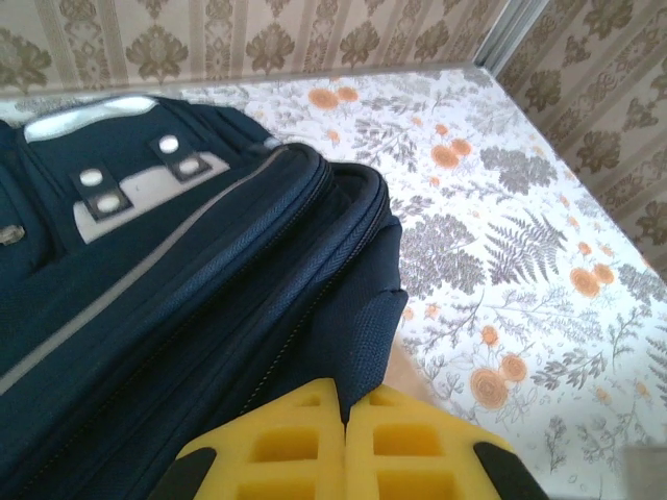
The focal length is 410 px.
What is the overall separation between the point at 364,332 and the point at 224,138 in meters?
0.300

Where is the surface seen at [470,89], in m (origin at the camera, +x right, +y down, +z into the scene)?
(0.216, -0.262, 0.655)

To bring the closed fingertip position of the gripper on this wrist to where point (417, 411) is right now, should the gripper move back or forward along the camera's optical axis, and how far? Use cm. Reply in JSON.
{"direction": "back", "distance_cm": 2.0}

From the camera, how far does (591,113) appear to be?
0.622 metres

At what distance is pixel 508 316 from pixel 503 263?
6.9cm

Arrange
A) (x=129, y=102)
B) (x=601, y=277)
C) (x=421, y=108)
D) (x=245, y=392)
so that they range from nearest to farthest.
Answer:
(x=245, y=392), (x=129, y=102), (x=601, y=277), (x=421, y=108)

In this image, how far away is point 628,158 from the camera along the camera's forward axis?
593 millimetres

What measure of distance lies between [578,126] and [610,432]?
18.37 inches

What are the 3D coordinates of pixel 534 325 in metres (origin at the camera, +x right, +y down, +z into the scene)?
(0.217, 0.083, 0.445)

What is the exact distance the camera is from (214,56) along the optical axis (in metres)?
0.504

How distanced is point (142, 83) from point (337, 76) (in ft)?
0.841

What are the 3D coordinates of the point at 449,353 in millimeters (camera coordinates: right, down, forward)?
(111, 101, 399)

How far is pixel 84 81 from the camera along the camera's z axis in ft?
1.494

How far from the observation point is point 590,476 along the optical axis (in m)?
0.372

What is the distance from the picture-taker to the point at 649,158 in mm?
569

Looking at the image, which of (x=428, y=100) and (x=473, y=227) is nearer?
(x=473, y=227)

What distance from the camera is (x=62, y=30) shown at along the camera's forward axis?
404 millimetres

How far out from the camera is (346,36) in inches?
22.48

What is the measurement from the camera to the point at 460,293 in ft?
1.442

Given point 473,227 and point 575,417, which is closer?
point 575,417

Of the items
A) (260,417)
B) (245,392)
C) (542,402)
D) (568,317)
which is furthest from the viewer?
(568,317)

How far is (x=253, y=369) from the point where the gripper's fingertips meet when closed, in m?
0.032

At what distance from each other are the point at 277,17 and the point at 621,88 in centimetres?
49.2

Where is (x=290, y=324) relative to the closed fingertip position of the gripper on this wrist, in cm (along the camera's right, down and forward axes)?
(-1.5, -1.3, 2.1)

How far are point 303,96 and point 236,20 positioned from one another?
0.118 metres

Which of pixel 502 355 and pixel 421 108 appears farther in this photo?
pixel 421 108

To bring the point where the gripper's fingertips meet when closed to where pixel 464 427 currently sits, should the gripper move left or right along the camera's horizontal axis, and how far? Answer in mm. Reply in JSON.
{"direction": "right", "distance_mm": 20}
